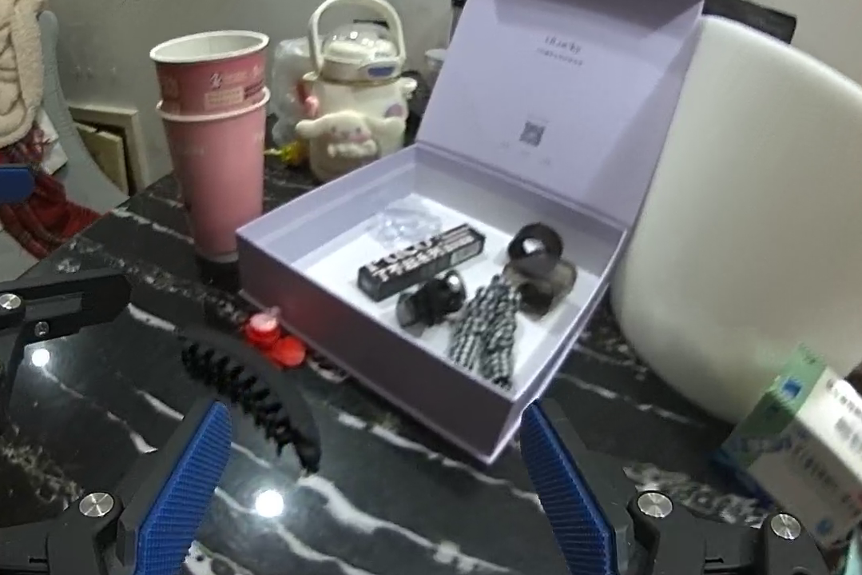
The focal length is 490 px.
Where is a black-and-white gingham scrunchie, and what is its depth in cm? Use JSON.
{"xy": [481, 344], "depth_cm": 32.0}
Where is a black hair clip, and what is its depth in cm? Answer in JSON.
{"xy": [228, 365], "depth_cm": 29.4}
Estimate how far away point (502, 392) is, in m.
0.237
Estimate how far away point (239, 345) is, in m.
0.306
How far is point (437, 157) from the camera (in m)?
0.465
